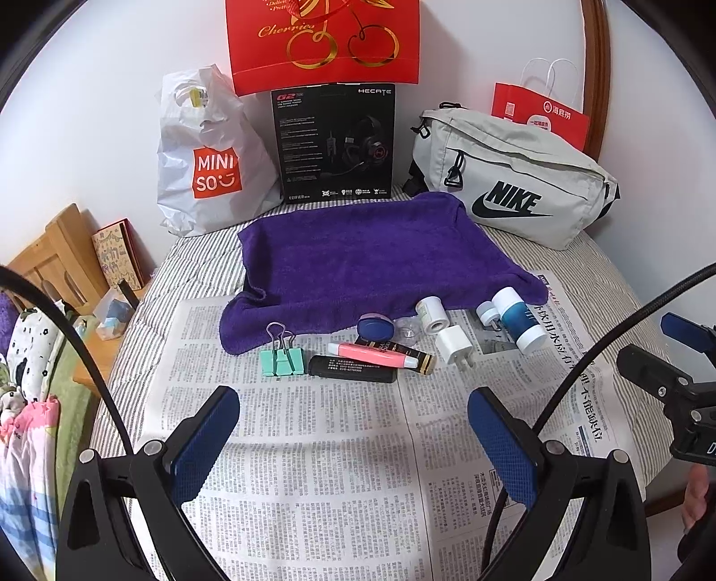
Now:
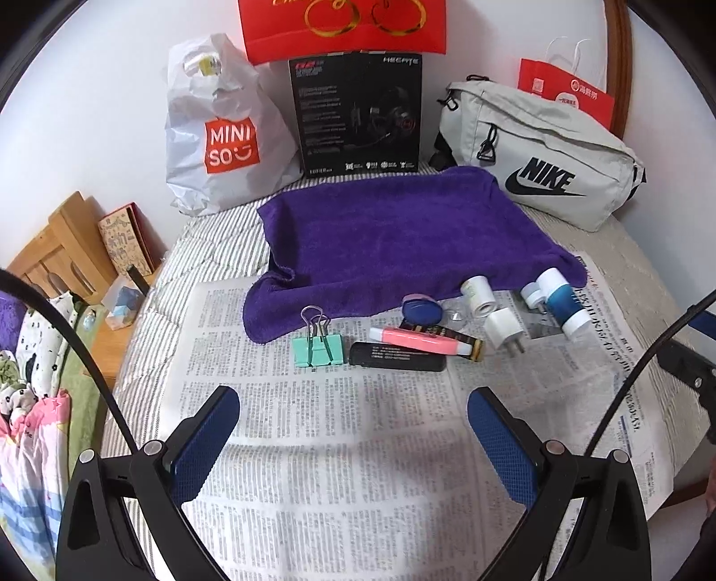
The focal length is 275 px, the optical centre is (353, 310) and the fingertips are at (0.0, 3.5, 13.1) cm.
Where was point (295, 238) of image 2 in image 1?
[270, 262]
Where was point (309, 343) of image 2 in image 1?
[274, 355]
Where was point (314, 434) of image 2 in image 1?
[275, 434]
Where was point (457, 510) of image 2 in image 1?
[401, 508]
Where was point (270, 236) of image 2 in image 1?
[246, 259]
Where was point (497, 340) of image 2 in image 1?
[446, 355]
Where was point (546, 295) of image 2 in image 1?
[500, 312]
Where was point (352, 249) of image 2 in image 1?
[320, 272]
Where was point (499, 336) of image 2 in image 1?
[448, 352]
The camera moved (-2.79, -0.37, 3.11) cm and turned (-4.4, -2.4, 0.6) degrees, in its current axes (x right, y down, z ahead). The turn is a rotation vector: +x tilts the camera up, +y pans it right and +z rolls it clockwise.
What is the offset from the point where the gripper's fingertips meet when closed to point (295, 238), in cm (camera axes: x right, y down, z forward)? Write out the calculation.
Same point in image 1: (270, 262)
Lens distortion: too large to triangulate
Estimated depth ≈ 33.3 cm
Right of the camera ≈ -7.4 cm
Down from the camera ≈ -9.0 cm
From the fingertips = (right, down, depth) − fingertips = (-7.4, -9.0, 33.3) − (0.0, 3.5, 13.1) = (-7.4, -12.5, 20.2) cm
Would the fingertips close on that exact spot? no
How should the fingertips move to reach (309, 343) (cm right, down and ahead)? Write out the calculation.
Same point in image 1: (274, 355)
Lens distortion: too large to triangulate
Estimated depth ≈ 23.1 cm
Right of the camera = (x − centre x) × depth / focal length = (309 − 353) × 23.1 / 275 = -3.7 cm
Down from the camera = (y − centre y) × depth / focal length = (343 − 310) × 23.1 / 275 = 2.8 cm
From the fingertips = (right, down, depth) − fingertips = (-3.7, 2.8, 23.1) − (0.0, 3.5, 13.1) = (-3.7, -0.7, 10.0) cm
Would the fingertips close on that exact spot? no
